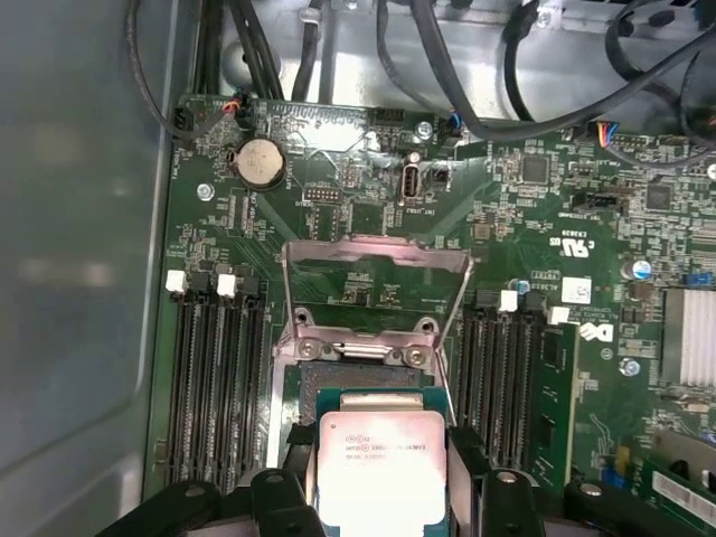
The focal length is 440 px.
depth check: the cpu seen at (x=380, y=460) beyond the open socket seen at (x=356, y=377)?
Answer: no
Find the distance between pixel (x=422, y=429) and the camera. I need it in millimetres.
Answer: roughly 145 millimetres
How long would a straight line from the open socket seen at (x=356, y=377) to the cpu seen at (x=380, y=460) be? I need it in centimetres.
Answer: roughly 5.0 centimetres
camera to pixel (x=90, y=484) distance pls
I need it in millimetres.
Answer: roughly 157 millimetres
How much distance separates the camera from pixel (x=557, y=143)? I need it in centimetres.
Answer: roughly 20.2 centimetres
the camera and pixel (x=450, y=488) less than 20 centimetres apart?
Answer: yes
